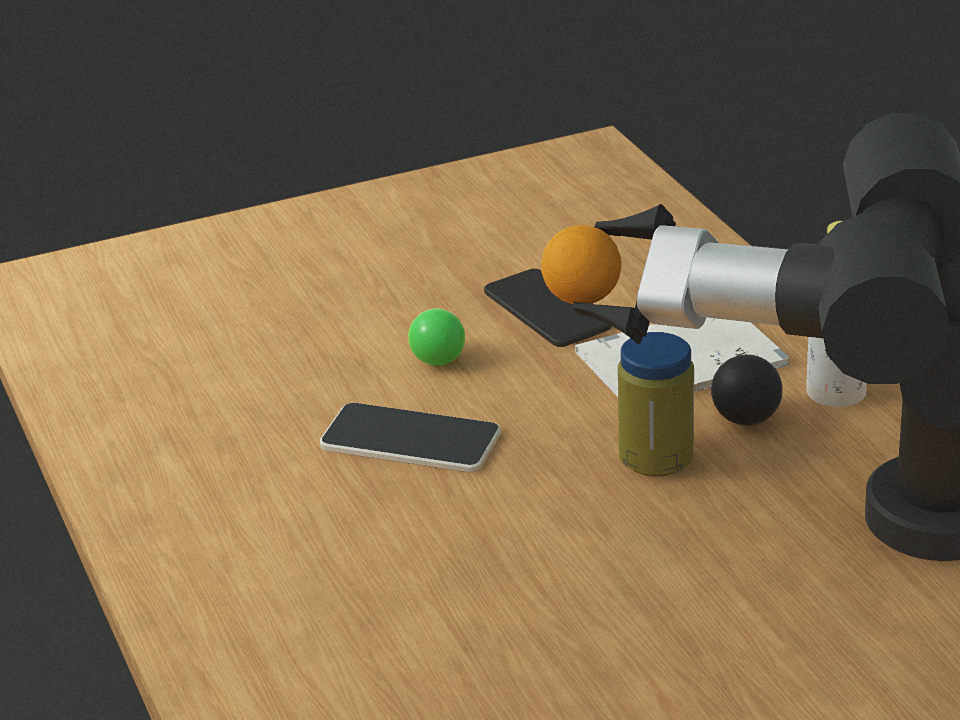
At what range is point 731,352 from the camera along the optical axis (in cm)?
211.2

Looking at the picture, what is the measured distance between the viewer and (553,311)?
2.198 metres

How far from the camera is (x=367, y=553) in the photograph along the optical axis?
6.137ft

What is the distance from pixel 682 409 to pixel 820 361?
7.05 inches

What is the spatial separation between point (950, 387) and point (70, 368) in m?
0.899

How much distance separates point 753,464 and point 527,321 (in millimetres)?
331

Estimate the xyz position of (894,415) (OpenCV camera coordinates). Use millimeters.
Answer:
(390, 52, 2020)

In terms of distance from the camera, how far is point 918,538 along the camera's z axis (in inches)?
71.43

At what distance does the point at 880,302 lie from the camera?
5.175 ft

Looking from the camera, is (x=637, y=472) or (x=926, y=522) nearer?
(x=926, y=522)

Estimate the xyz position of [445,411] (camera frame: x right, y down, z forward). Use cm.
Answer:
(-3.3, 4.9, 206.1)

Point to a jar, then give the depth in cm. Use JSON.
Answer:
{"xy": [656, 404], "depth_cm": 190.4}

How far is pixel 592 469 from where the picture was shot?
196.5 cm

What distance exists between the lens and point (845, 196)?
12.722ft

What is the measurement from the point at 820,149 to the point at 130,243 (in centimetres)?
197.3

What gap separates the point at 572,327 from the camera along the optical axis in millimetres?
2169

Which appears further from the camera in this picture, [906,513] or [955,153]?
[906,513]

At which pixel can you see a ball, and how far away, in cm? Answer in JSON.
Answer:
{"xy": [436, 337], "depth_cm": 209.7}
